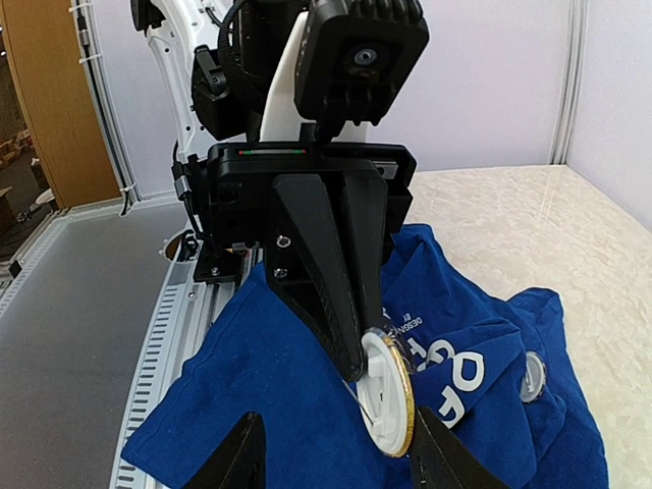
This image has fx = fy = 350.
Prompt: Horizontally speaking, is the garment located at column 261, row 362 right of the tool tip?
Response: No.

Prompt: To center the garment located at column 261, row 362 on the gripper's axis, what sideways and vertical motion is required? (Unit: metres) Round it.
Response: 0.07 left, 0.16 down

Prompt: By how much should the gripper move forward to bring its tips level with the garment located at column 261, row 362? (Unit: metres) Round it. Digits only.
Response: 0.19

